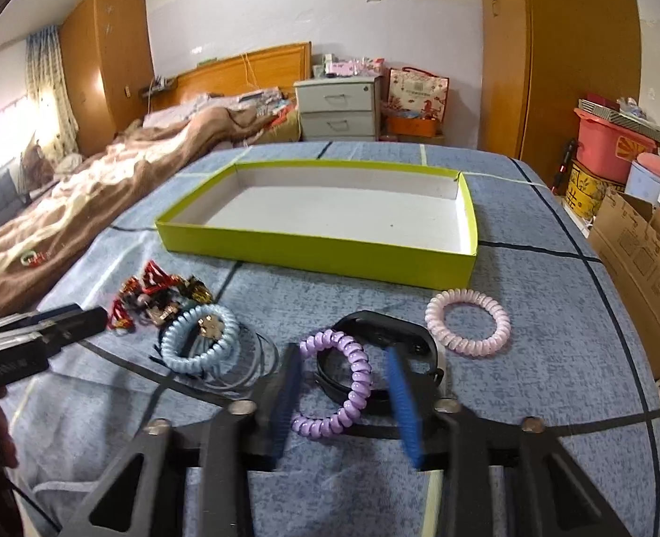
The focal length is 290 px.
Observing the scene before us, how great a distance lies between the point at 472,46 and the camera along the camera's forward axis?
1182mm

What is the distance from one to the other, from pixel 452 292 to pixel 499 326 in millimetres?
39

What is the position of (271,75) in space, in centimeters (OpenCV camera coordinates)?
(-38.6, -124.0, 153.2)

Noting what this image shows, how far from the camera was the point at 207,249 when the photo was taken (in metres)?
0.23

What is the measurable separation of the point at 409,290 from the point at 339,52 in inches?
72.72

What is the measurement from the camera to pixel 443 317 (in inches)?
6.69

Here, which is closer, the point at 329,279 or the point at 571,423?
the point at 571,423

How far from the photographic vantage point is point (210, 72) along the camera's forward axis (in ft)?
5.25

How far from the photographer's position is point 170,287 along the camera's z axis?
202 millimetres

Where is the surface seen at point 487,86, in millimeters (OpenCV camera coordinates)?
(842, -1004, 1176)

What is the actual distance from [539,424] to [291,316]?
0.15 metres

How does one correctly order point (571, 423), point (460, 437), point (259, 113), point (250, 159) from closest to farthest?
point (460, 437) → point (571, 423) → point (250, 159) → point (259, 113)

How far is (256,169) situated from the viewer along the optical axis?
0.34m

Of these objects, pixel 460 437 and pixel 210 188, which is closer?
pixel 460 437

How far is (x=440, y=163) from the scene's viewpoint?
1.212ft

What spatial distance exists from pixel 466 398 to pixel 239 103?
1.77 metres

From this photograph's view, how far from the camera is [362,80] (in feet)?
3.76

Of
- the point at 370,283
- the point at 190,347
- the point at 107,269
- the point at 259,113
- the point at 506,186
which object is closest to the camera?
the point at 190,347

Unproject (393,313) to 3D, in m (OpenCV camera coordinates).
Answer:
(0.040, 0.028, 0.177)

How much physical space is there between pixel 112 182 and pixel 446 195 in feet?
3.42

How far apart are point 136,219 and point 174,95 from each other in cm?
216.3

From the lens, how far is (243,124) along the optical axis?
1211 mm

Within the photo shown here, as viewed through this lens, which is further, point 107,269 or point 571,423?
point 107,269
